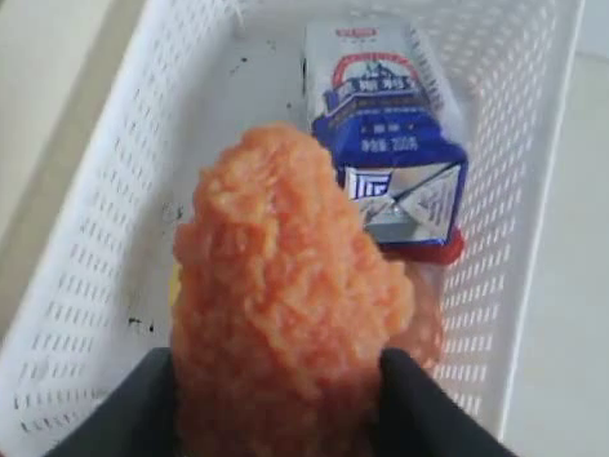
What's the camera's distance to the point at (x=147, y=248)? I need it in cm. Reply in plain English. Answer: About 27.9 cm.
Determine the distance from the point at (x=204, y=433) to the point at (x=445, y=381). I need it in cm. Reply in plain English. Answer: About 14.7 cm, straight-line.
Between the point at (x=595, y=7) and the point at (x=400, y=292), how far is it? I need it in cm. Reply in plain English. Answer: I get 22.9 cm.
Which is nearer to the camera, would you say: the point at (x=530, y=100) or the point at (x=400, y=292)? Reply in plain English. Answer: Closer: the point at (x=400, y=292)
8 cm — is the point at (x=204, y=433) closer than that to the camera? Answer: No
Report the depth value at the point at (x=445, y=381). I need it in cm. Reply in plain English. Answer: About 23.2 cm.
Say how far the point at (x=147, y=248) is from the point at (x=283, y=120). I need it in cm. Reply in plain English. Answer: 8.7 cm or so.
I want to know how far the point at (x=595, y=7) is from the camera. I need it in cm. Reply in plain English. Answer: Estimated at 28.4 cm.
